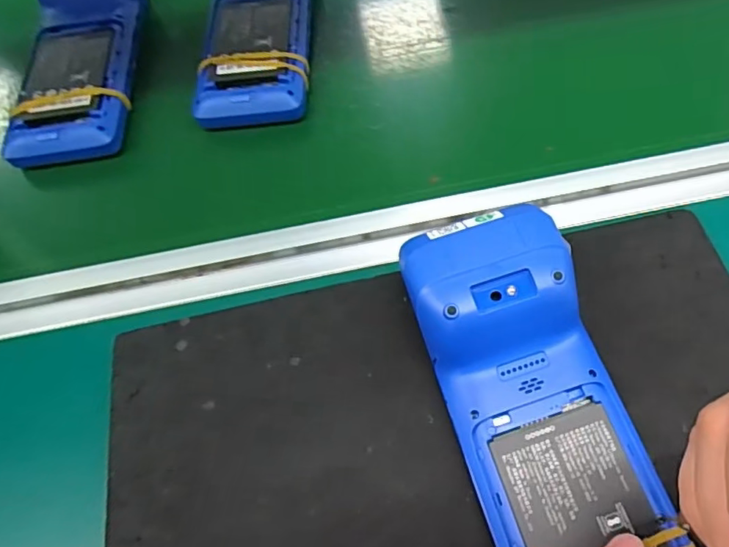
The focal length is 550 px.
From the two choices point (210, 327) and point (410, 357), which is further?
point (210, 327)

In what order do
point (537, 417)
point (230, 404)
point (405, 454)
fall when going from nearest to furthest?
1. point (537, 417)
2. point (405, 454)
3. point (230, 404)

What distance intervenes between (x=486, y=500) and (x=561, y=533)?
0.036 metres

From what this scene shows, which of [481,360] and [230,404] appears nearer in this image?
[481,360]

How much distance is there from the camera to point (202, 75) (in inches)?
17.16

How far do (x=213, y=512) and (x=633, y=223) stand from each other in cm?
27.8

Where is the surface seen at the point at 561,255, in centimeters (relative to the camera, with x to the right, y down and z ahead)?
(9.7, -0.8, 25.8)

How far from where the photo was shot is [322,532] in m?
0.262

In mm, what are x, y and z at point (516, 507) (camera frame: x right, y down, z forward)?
(68, 105, 231)

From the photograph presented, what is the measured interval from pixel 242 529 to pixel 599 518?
0.166 metres

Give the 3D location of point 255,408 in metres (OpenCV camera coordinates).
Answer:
(-0.056, 0.073, 0.300)

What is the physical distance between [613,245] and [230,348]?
0.746ft

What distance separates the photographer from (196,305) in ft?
1.139

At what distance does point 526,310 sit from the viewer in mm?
249

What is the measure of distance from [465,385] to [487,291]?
0.157ft

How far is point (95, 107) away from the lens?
438mm

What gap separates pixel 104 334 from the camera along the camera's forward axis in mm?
344

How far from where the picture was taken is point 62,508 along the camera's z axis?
11.96 inches

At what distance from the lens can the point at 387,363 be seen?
29.6cm

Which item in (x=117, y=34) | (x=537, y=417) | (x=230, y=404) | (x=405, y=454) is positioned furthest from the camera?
(x=117, y=34)

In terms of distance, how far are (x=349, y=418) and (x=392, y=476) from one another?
0.038 metres

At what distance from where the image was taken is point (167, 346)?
32.4 cm

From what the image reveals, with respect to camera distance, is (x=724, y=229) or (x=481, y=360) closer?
(x=481, y=360)
